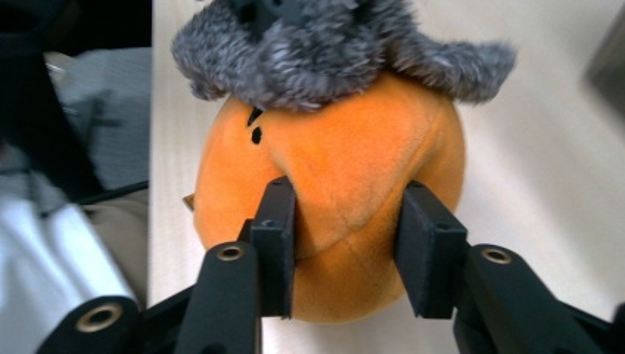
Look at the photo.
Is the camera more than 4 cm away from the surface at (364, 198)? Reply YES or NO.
YES.
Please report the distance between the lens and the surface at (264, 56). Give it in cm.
8.4
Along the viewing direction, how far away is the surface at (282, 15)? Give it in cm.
8.0
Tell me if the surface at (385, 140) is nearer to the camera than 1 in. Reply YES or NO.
NO.
